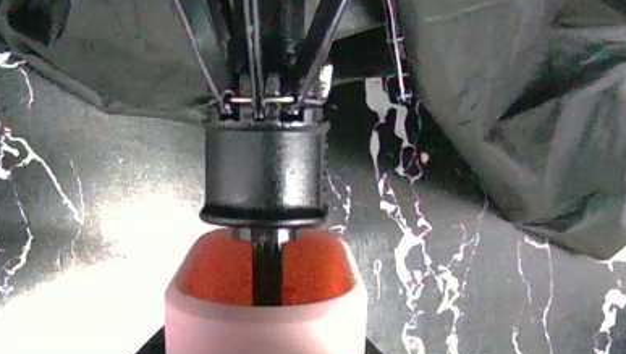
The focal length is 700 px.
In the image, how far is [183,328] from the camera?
9.4 cm

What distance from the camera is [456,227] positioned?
1.089 feet

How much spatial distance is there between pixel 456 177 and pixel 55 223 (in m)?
0.180

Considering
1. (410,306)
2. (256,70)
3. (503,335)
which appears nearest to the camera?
(256,70)

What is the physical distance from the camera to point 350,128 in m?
0.301

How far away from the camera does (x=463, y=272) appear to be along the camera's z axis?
1.101 feet

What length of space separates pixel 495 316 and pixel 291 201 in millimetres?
275

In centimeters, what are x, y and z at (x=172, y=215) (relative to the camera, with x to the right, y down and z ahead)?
(-5.4, 1.5, 26.7)

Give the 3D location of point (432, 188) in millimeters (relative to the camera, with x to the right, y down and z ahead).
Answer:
(54, 6, 324)

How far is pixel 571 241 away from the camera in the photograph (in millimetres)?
352

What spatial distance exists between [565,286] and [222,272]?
0.310 metres

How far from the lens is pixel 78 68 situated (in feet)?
0.777

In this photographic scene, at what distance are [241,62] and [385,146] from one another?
0.218 meters

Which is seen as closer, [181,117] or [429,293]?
[181,117]

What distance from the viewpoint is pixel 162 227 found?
0.265 meters

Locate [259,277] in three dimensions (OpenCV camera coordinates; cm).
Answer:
(-0.8, 1.4, 9.8)

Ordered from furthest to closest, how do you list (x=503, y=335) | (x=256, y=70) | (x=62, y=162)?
(x=503, y=335), (x=62, y=162), (x=256, y=70)

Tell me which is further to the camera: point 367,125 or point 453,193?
point 453,193

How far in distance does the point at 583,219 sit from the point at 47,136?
0.244 metres

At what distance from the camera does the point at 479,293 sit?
342 millimetres

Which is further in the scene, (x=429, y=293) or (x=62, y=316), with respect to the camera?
(x=429, y=293)

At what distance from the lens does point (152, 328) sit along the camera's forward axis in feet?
0.870

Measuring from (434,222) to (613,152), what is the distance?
91 millimetres
